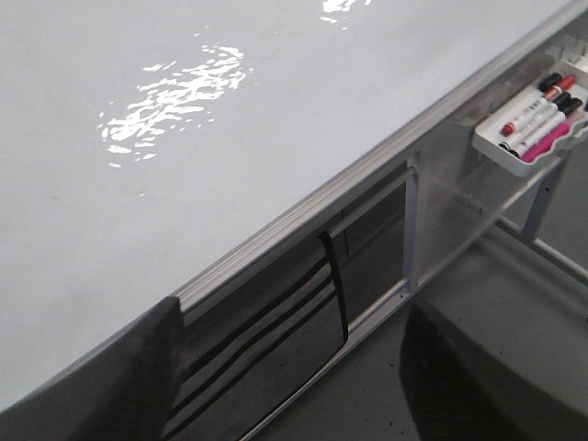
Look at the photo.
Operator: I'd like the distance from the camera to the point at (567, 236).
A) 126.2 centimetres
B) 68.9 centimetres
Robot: A
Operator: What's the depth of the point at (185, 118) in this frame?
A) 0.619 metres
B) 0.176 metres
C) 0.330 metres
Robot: C
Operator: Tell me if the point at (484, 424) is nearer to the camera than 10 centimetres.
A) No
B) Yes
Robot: B
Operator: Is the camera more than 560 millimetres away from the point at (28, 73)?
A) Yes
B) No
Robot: B
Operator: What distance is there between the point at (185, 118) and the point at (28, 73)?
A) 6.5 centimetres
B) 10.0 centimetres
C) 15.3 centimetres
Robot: B
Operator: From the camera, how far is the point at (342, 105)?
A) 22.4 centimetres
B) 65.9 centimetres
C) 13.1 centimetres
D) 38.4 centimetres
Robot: D
